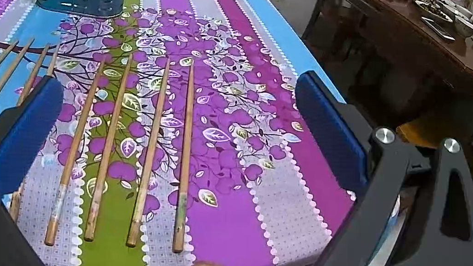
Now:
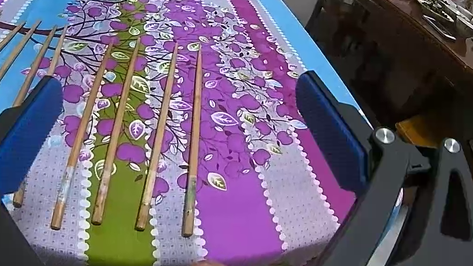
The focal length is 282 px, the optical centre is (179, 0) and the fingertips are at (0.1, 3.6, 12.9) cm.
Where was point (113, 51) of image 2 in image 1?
[105, 69]
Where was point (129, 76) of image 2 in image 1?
[120, 93]
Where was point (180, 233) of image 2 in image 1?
[171, 249]
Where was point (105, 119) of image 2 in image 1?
[97, 138]
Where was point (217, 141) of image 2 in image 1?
[208, 157]
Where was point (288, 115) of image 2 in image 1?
[282, 129]
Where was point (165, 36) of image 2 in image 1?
[157, 51]
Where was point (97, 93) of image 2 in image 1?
[88, 112]
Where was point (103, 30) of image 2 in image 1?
[96, 48]
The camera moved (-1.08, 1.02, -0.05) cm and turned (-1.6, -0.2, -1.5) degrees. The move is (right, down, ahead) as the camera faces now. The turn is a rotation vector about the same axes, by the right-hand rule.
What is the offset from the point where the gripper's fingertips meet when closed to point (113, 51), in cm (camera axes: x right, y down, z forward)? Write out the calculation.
In image 1: (105, 69)
Lens distortion: small
Without the rotation = (105, 69) rotated by (1.6, 0.2, 1.5) degrees = (105, 59)
Shift in x = 105 - 113 = -8 px, too small to triangulate
Estimated depth: about 32.8 cm
Right of the camera: about -8.0 cm
Down from the camera: about 6.1 cm
From the fingertips = (right, down, depth) - fingertips = (-8.0, 6.1, 32.8) - (0.1, 3.6, 12.9) = (-8.1, 2.5, 19.9) cm
Is that point where the fingertips would close? no
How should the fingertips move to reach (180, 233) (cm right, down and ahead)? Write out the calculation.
In image 1: (171, 249)
Lens distortion: too large to triangulate
Estimated depth: about 15.0 cm
Right of the camera: about 0.1 cm
Down from the camera: about 16.7 cm
From the fingertips = (right, down, depth) - fingertips = (0.1, 16.7, 15.0) - (0.1, 3.6, 12.9) = (0.0, 13.1, 2.1) cm
Is that point where the fingertips would close? no
